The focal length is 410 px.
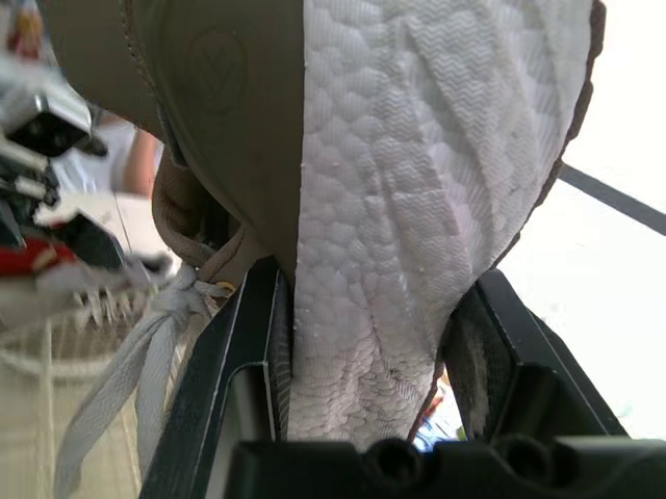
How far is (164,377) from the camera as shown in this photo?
10.3cm

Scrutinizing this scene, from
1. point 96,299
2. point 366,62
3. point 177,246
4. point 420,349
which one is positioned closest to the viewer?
point 366,62

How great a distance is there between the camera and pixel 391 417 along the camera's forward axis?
96mm

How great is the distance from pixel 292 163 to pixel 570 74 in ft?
0.155

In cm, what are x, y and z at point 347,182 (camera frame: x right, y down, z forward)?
(0.2, -1.1, 6.5)

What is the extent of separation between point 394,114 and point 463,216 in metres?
0.020

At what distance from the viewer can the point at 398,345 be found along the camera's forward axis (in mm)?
81

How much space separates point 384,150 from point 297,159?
16 mm

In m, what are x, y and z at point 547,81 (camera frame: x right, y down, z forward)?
(0.033, -0.026, 0.063)

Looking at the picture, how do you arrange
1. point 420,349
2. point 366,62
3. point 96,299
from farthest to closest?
point 96,299
point 420,349
point 366,62

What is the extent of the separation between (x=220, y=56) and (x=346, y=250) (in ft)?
0.132

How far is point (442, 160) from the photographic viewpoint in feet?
0.205

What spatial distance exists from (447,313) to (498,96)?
0.128 feet

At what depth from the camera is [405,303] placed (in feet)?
0.242

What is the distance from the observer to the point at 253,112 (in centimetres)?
7.1

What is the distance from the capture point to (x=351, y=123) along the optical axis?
62mm

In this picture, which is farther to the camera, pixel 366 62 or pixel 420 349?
pixel 420 349

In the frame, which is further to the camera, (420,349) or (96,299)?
(96,299)

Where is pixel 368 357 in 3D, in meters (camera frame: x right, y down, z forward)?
(0.007, 0.022, 0.083)

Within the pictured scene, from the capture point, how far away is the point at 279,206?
0.077m

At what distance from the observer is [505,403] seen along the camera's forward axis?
0.211 feet

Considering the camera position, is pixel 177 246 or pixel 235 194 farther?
pixel 177 246
